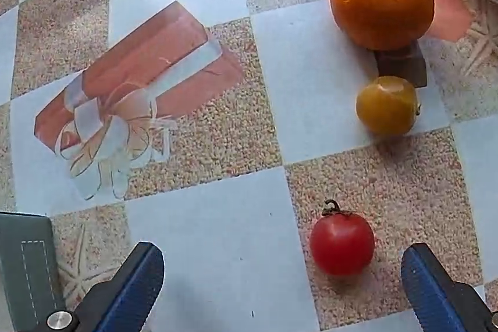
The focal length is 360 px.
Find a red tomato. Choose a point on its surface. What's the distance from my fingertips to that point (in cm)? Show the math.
Where the fingertips would meet: at (281, 243), depth: about 13.1 cm
Red tomato: at (342, 241), depth: about 10.8 cm
Forward = object depth - fingertip depth = 10.8 - 13.1 = -2.3 cm
Right of the fingertips: about 1.9 cm
Down from the fingertips: about -0.7 cm
Total distance = sqrt(forward^2 + right^2 + down^2) = sqrt((-2.3)^2 + 1.9^2 + (-0.7)^2) = 3.1 cm
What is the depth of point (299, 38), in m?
0.138
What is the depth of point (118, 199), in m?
0.134
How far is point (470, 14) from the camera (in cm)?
13.3
